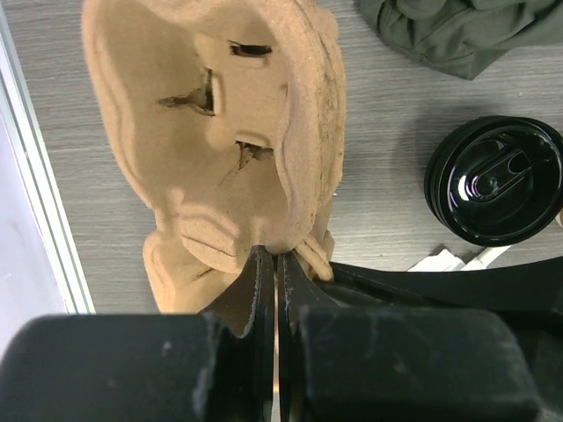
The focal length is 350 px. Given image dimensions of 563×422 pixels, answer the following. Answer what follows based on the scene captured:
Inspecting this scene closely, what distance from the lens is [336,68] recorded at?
0.110 metres

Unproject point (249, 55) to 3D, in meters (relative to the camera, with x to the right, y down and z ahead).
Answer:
(-0.014, -0.065, 0.141)

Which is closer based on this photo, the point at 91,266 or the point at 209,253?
the point at 209,253

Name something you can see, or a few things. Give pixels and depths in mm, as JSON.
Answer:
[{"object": "black round lid", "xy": [494, 178], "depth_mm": 246}]

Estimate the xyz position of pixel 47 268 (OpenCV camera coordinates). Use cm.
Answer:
(-26.1, 6.2, 37.9)

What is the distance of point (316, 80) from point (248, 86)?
58 mm

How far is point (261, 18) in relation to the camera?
10.3cm

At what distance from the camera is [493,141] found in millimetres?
230

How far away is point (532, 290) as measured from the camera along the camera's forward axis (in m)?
0.117

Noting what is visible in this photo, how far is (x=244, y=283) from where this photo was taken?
3.94 inches

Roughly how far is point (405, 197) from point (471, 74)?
10.1 centimetres

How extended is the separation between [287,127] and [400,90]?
178mm

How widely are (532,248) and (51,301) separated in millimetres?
490

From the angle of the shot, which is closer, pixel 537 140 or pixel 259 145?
pixel 259 145

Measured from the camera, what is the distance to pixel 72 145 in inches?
11.37

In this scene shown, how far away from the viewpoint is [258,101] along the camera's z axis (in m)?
0.150

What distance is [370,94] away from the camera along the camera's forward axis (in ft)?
0.843

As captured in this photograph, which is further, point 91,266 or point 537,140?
point 91,266
